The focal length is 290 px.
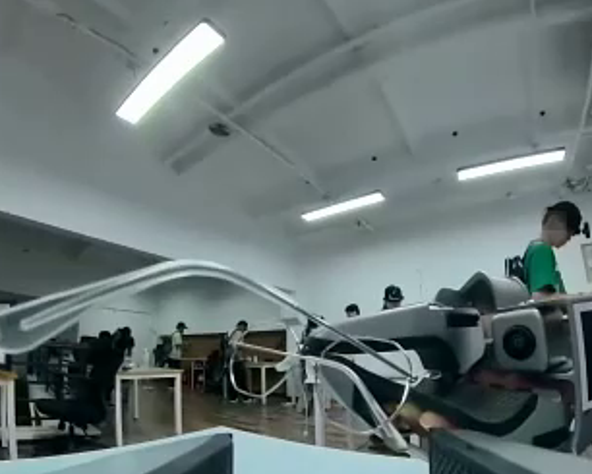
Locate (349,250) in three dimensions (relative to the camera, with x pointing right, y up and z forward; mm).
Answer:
(938, -227, 5131)

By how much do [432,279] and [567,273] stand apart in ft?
6.545

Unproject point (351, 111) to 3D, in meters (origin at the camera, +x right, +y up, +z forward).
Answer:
(0.595, 1.441, 3.244)

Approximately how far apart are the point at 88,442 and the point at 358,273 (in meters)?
4.331

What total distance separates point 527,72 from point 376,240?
3.275 meters

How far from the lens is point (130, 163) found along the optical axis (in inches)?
138.32

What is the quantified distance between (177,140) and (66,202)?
1516 mm

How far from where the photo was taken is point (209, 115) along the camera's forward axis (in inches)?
131.91

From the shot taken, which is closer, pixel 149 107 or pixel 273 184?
pixel 149 107

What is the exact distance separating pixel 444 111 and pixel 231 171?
2.892 meters

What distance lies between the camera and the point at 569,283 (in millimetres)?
2984

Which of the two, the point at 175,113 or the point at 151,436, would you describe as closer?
the point at 151,436

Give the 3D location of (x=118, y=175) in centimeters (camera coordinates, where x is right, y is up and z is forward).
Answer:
(-212.6, 79.6, 336.0)

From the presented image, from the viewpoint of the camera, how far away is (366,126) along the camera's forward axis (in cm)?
341.5

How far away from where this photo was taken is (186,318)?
592.9 centimetres

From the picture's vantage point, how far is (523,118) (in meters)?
2.804

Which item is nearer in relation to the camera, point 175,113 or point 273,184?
point 175,113

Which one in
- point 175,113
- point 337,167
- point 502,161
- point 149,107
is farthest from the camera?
point 337,167

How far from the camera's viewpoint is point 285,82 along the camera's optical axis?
9.205ft

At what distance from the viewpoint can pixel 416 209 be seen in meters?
4.457

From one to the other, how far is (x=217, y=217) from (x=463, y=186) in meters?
3.638

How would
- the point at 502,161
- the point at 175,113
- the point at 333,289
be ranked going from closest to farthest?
the point at 502,161
the point at 175,113
the point at 333,289

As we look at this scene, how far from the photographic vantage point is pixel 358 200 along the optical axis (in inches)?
146.15
